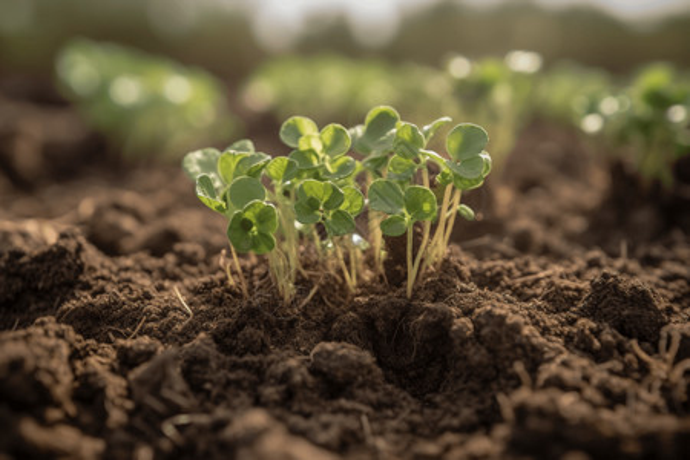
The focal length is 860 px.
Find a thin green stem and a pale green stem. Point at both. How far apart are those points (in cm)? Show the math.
Thin green stem: pixel (439, 232), depth ~ 24.8 cm
Pale green stem: pixel (451, 220), depth ~ 24.8 cm
Offset in the image plane ~ 0.5 cm
Depth offset = 24.8 - 24.8 = 0.0 cm
Straight-line distance = sqrt(offset in the image plane**2 + depth offset**2) = sqrt(0.5**2 + 0.0**2) = 0.5 cm
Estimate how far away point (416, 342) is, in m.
0.23
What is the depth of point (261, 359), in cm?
22.6
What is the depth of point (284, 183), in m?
0.23
